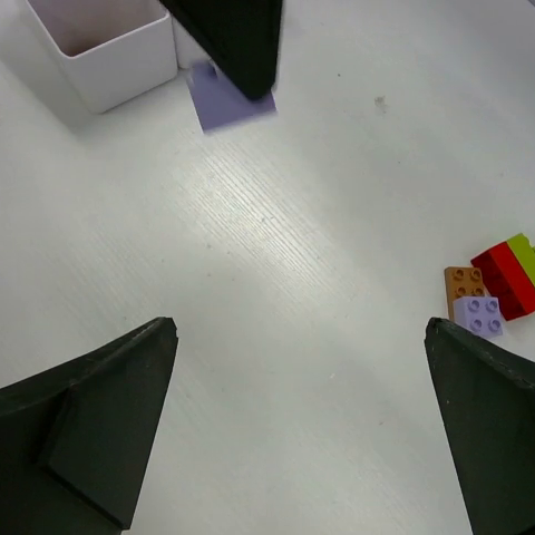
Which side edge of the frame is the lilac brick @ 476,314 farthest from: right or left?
left
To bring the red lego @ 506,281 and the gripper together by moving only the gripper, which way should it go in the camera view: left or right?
right
